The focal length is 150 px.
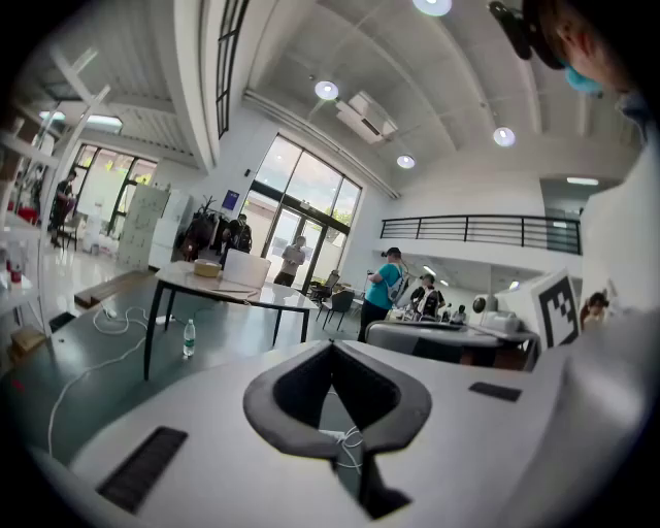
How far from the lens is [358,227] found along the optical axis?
564.6 centimetres

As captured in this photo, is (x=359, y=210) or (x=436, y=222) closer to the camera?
(x=436, y=222)

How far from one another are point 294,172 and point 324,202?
4.499 ft

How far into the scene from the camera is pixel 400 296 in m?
2.09

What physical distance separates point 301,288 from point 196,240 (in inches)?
129.66

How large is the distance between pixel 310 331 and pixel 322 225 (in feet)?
11.32

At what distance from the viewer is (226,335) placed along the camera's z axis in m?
1.57

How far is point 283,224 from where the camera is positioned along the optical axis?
14.685 ft

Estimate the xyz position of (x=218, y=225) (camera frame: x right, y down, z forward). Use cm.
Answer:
(-246.6, -87.0, 298.2)

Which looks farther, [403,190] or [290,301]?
[403,190]

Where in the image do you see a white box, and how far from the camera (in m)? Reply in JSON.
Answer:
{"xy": [246, 271], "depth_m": 1.148}

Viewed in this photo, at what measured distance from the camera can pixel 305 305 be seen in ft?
4.10

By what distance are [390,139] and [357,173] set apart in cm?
171.6

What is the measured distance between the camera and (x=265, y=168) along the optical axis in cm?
391.0

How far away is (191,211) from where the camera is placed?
9.353 ft

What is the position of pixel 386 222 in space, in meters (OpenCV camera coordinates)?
(2.332, -1.749, 6.123)

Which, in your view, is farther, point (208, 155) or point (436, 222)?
point (436, 222)

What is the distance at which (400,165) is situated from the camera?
4.33m
